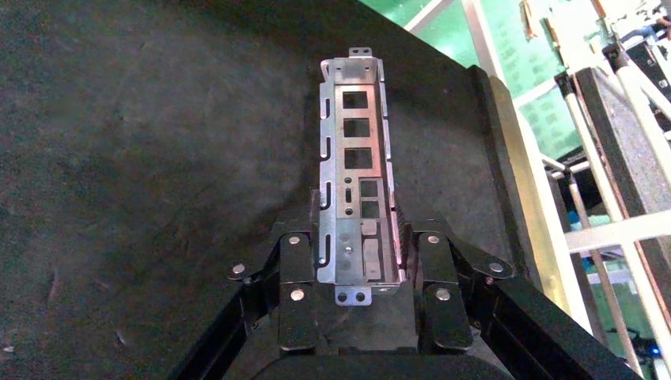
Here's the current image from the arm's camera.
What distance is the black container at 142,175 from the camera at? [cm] The z-distance from the camera to the black container at 142,175 is 14.0 centimetres.
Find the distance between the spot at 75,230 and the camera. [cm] The spot at 75,230 has a depth from the camera of 12.2 centimetres.
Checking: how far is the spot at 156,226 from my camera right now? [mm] The estimated depth of the spot at 156,226 from the camera is 138 millimetres.
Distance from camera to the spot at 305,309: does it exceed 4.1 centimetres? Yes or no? yes
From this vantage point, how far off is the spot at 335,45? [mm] From the viewpoint of this photo, the spot at 335,45 is 235 millimetres away.
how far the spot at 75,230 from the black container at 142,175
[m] As the crow flies, the spot at 75,230 to the black container at 142,175 is 0.031 metres.
